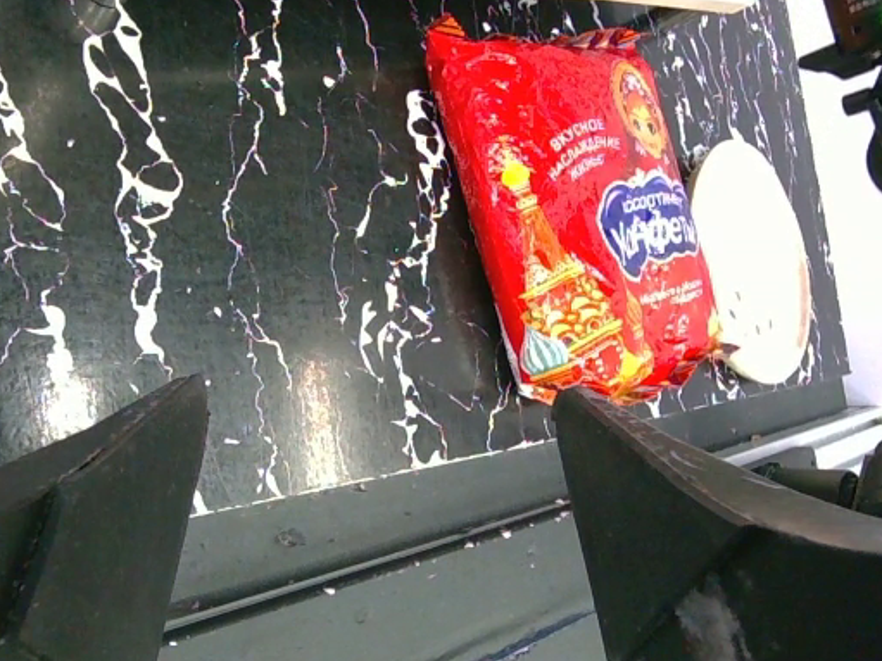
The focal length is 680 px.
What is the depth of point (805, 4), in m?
0.755
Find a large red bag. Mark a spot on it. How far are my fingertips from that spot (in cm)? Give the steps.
Where the fingertips would meet: at (385, 402), depth: about 14.9 cm
Large red bag: at (554, 126), depth: about 36.6 cm
Ahead = object depth - fingertip depth = 36.6 - 14.9 = 21.7 cm
Right of the fingertips: about 8.9 cm
Down from the fingertips: about -12.2 cm
Distance = sqrt(ahead^2 + right^2 + down^2) = sqrt(21.7^2 + 8.9^2 + (-12.2)^2) = 26.4 cm
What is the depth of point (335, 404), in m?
0.311
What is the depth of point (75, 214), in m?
0.253
